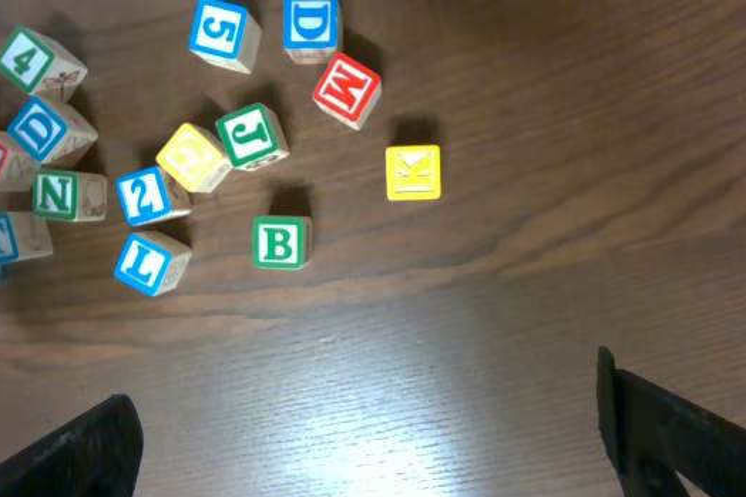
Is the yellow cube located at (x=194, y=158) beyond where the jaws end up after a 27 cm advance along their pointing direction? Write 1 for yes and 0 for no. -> 0
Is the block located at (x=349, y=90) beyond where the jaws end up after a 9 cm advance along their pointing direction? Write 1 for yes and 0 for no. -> 1
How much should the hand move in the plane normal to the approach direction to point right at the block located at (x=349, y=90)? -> 0.5 cm left, 4.7 cm up
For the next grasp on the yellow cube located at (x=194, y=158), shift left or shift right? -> left
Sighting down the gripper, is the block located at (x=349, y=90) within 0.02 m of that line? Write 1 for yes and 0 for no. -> 0
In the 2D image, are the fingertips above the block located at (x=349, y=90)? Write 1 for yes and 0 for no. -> 0
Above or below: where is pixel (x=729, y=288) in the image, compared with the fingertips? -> above
